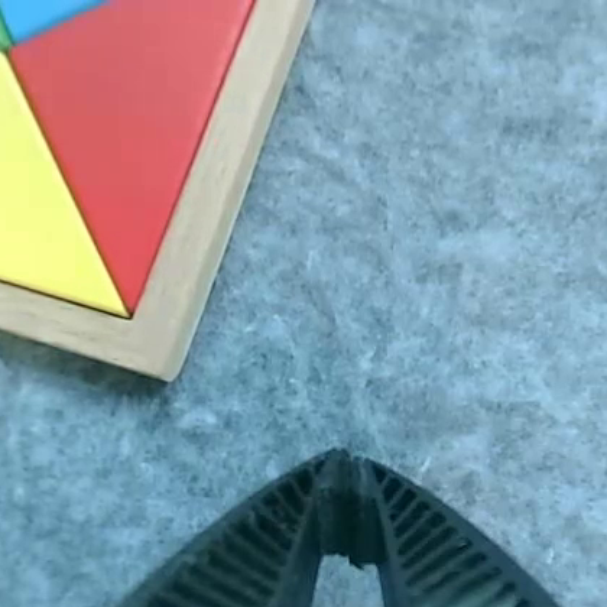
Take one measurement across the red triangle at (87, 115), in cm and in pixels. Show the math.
Real size ~ 3.9 cm
Endpoints: (26, 91), (193, 156)
Apparent size = sqrt((193 - 26)**2 + (156 - 91)**2) = 179 px
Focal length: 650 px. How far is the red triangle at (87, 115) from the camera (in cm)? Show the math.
Distance from the camera = focal length * real size / apparent size = 650 * 3.9 / 179 = 14.2 cm
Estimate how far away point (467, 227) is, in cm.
14.4
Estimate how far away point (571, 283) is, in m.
0.141
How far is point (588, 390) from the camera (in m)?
0.137
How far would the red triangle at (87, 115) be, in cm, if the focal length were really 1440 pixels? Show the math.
Distance from the camera = focal length * real size / apparent size = 1440 * 3.9 / 179 = 31.4 cm
